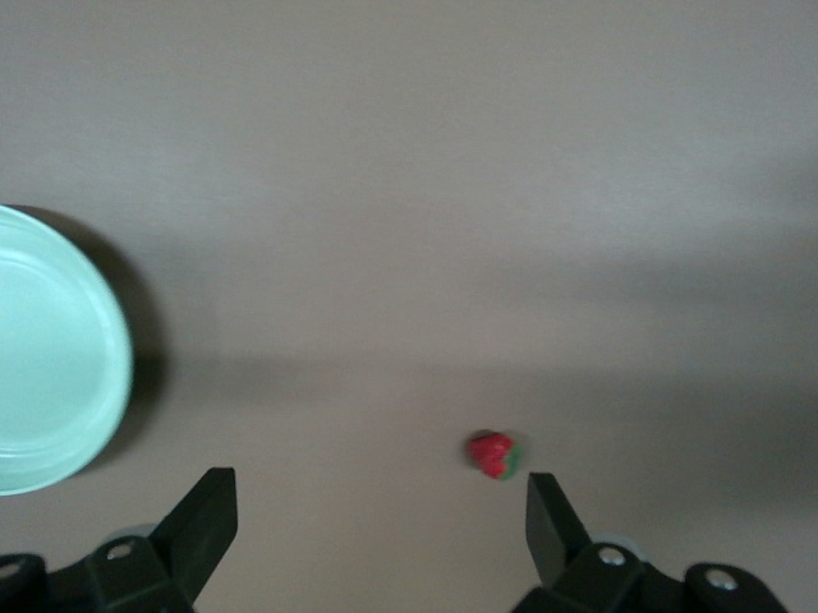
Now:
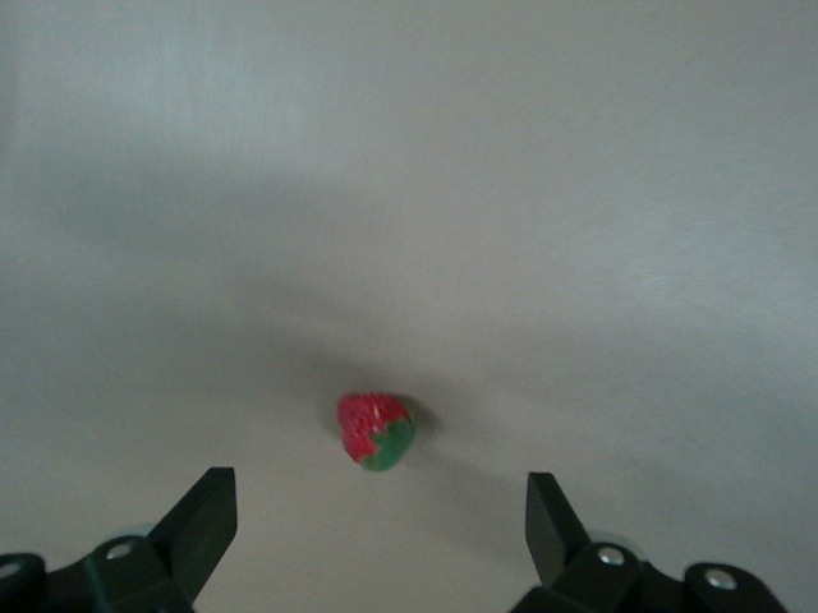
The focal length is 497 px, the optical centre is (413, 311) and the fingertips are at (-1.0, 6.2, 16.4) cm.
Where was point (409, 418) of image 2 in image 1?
[521, 446]
